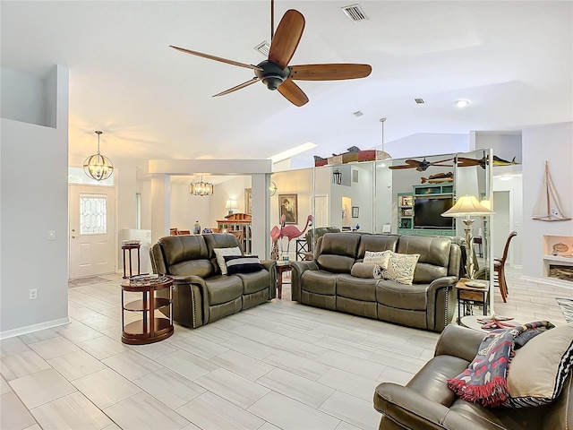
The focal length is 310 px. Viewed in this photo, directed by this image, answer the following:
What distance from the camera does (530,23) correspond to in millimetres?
3041

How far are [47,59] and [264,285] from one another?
12.2 feet

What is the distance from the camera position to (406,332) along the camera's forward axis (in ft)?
11.4

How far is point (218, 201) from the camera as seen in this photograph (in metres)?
10.9

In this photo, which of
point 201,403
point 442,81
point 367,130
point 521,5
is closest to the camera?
point 201,403

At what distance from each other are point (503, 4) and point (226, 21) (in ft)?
8.39

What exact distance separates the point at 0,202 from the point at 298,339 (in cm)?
347

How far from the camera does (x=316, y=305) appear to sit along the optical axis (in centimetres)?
435

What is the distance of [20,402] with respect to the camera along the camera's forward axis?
2.16 m

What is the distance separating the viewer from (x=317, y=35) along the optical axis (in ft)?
11.5

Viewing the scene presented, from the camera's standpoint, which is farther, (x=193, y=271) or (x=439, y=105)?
(x=439, y=105)

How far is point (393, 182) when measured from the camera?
558cm

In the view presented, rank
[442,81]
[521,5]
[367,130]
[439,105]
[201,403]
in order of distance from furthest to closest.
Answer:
[367,130]
[439,105]
[442,81]
[521,5]
[201,403]

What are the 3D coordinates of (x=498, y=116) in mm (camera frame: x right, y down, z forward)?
(4001, -1870, 5883)

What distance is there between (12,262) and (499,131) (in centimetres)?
870

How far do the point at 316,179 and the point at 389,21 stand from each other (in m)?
3.72

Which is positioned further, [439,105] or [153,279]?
[439,105]

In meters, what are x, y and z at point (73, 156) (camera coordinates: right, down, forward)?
(-4.22, -1.16, 6.18)

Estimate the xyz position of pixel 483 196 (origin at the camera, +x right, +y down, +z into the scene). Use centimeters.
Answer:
(281, -26, 445)

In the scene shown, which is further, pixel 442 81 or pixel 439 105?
pixel 439 105

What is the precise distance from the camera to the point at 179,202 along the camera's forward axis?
394 inches

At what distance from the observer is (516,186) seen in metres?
7.90

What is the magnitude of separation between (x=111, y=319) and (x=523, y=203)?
7.76 meters
